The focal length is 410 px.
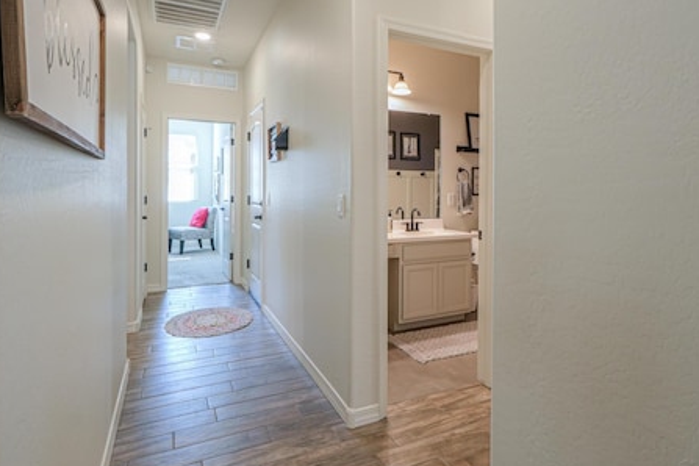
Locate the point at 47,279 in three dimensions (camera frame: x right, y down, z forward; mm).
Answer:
(-745, 106, 1133)

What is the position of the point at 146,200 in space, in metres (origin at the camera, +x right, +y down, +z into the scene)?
(-2.16, -0.38, 4.68)

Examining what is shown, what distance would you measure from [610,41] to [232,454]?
85.3 inches

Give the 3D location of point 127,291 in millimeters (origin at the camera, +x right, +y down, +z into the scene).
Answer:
(-1494, 378, 3047)

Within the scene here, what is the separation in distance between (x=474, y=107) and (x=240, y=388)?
3333mm

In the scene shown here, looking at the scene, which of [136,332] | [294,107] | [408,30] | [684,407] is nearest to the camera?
[684,407]

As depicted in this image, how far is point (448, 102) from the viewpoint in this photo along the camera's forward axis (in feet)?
13.3

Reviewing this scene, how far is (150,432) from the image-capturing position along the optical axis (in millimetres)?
2268

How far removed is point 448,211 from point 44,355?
3547 mm

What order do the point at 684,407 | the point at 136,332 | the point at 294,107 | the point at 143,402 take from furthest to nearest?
the point at 136,332
the point at 294,107
the point at 143,402
the point at 684,407

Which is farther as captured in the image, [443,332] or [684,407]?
[443,332]

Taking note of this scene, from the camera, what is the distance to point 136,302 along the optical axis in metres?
3.84

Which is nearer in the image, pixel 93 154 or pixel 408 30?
pixel 93 154

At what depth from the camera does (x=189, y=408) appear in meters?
2.48

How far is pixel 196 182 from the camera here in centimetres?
910

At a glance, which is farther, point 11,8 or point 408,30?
point 408,30

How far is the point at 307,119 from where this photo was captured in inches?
108

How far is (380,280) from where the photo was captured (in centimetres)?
222

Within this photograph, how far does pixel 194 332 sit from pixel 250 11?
9.11 feet

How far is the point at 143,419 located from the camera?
2389 mm

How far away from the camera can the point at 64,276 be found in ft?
4.24

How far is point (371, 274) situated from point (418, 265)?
1.34m

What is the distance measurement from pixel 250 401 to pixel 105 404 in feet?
2.54
